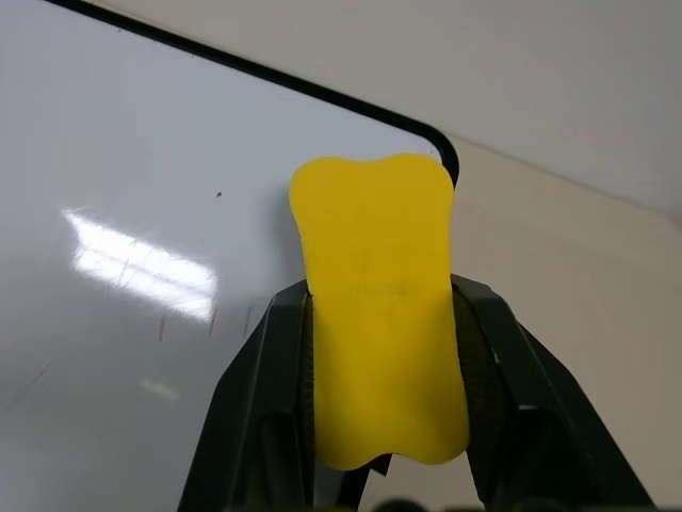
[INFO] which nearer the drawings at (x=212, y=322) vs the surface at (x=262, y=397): The surface at (x=262, y=397).
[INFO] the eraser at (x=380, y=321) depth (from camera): 8.8 cm.
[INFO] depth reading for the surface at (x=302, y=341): 7.4 cm.
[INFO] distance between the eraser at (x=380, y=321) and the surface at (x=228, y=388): 3.5 cm.
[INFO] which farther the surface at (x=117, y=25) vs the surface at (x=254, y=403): The surface at (x=117, y=25).
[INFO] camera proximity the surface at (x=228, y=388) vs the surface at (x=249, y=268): The surface at (x=228, y=388).
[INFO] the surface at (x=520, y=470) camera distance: 6.7 cm.
